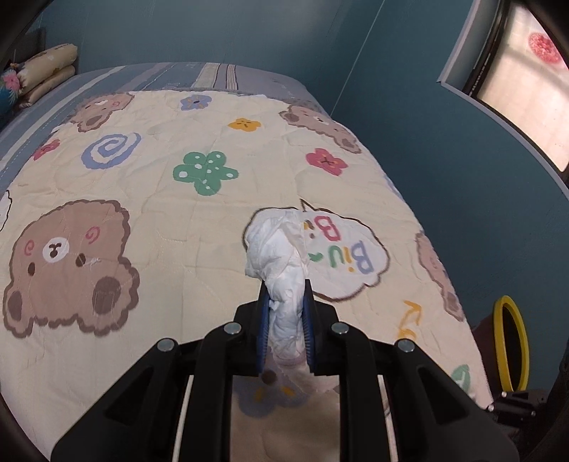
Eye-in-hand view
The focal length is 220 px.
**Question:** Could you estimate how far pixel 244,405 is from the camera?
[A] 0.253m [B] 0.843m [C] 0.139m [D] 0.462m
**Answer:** C

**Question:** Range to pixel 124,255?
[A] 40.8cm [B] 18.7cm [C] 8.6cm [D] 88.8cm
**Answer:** B

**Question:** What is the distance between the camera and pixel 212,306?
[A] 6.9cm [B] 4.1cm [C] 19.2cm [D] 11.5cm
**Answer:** C

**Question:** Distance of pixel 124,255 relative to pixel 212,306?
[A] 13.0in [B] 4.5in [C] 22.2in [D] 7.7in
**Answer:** B

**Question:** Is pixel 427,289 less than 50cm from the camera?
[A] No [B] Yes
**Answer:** B

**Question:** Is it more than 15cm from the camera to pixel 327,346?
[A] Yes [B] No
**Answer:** B

